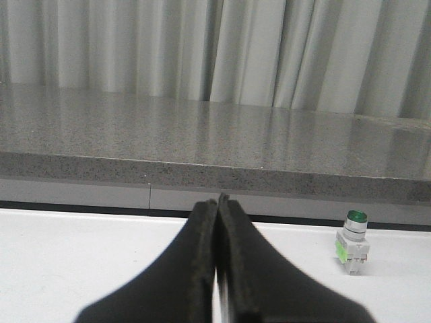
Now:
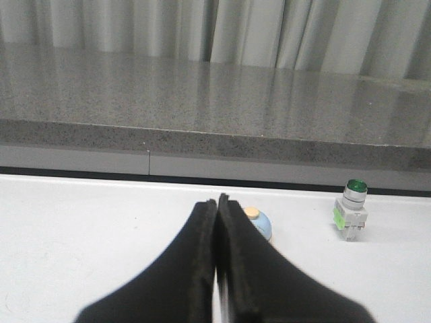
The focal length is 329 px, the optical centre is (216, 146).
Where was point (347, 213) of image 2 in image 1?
[349, 245]
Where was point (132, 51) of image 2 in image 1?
[134, 92]
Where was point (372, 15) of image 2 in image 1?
[363, 59]
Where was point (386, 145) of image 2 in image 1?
[384, 177]
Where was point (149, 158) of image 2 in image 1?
[150, 191]
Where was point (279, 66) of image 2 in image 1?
[276, 106]
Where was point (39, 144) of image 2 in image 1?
[41, 177]
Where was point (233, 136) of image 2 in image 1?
[233, 168]
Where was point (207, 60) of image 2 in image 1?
[207, 100]
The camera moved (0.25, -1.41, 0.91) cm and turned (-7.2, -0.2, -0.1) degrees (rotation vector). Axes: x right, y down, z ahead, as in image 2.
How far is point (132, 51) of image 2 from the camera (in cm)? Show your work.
Same point in image 1: (134, 92)
Lens distortion: small
Corrected for the turn = (134, 92) rotated by (7.2, 0.2, 0.1) degrees = (133, 48)
Disparity in y = 48 - 51 = -3 px, too small to triangulate
Depth ≈ 110.3 cm
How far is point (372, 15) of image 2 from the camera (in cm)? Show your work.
Same point in image 1: (363, 59)
Lens distortion: small
Corrected for the turn = (363, 59) rotated by (7.2, 0.2, 0.1) degrees = (371, 13)
Disparity in y = 13 - 15 = -2 px, too small to triangulate
Depth ≈ 105.6 cm
